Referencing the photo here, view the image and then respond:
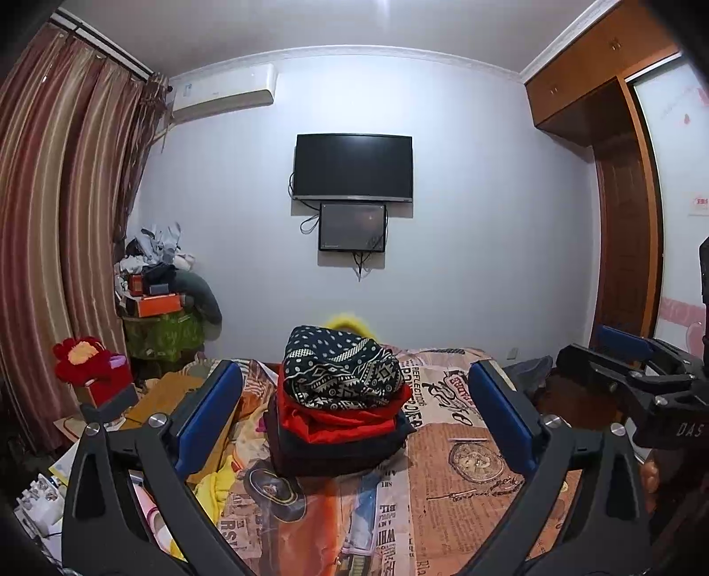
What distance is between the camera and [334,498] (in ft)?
1.291

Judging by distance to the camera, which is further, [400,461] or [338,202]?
[338,202]

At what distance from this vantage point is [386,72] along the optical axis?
145.2 centimetres

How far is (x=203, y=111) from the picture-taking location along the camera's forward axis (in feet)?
4.840

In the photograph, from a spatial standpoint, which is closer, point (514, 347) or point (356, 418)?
point (356, 418)

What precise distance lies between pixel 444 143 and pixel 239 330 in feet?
5.995

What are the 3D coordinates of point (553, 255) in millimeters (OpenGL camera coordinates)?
(1482, 226, -1601)

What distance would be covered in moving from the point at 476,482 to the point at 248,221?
171.4 centimetres

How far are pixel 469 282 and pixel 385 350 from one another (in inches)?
53.11

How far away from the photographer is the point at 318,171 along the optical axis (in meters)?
1.505

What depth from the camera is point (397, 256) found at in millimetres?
1633

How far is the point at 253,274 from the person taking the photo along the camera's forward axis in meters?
1.650

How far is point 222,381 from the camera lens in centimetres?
9.3

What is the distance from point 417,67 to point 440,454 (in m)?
2.164

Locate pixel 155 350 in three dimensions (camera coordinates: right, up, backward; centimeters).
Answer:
(-113.0, -36.9, -123.5)

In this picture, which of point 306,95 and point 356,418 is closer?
point 356,418

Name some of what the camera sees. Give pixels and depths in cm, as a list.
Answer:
- dark garment [337,452]: 40.3 cm
- bed [465,470]: 42.4 cm
- patterned navy-and-white sweater [341,368]: 43.2 cm
- yellow garment [217,483]: 37.3 cm
- red garment [350,421]: 39.7 cm

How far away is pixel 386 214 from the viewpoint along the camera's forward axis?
1599 millimetres
